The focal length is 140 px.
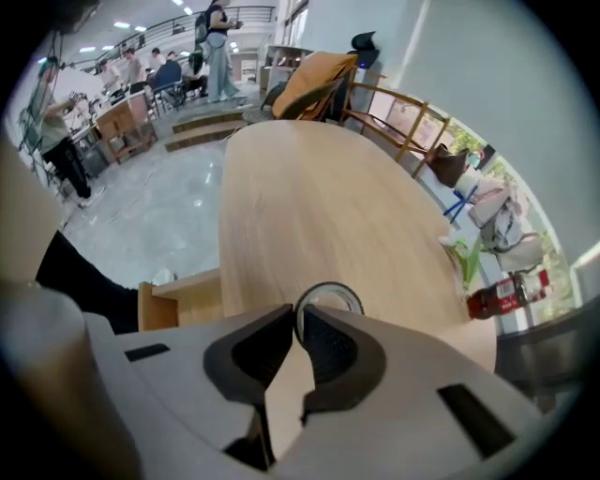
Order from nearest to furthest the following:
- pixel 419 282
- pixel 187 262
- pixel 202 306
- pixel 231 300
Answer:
pixel 231 300 < pixel 419 282 < pixel 202 306 < pixel 187 262

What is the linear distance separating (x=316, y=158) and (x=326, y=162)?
26 millimetres

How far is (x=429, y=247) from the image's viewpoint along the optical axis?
8.41 inches

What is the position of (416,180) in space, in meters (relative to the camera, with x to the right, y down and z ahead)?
(0.772, -0.377, 0.744)

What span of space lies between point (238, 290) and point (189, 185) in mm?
1097

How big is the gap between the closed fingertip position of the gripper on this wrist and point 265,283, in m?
0.059

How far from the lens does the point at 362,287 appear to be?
165mm

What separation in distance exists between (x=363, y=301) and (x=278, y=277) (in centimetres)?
10.7

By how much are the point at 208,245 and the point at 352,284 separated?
0.712 m

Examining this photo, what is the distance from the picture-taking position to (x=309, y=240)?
19.1 centimetres

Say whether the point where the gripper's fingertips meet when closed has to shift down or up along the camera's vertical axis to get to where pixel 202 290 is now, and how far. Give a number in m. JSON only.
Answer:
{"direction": "down", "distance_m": 0.036}

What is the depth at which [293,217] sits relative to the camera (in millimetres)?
208

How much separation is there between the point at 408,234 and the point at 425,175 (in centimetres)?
83.8

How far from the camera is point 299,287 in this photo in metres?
0.158

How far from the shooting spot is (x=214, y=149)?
1108mm

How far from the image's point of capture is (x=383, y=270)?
180 millimetres

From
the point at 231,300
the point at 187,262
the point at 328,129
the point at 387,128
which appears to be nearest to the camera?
the point at 231,300

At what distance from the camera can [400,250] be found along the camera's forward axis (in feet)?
0.659

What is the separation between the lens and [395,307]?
0.154 metres

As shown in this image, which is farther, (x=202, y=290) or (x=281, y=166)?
(x=281, y=166)

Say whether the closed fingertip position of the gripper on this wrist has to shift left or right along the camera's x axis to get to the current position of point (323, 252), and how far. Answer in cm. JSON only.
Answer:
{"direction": "right", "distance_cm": 3.8}

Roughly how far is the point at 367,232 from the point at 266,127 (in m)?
0.456

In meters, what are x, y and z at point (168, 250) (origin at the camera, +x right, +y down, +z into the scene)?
(-0.699, 0.072, 0.587)

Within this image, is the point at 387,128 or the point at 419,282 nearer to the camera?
the point at 419,282

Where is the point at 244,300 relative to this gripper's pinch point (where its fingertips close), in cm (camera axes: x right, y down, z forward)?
(-5.5, 1.7, 3.7)

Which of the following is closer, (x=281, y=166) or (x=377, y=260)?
(x=377, y=260)

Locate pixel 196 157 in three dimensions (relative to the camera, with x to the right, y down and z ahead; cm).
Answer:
(-94.8, -72.5, 102.0)
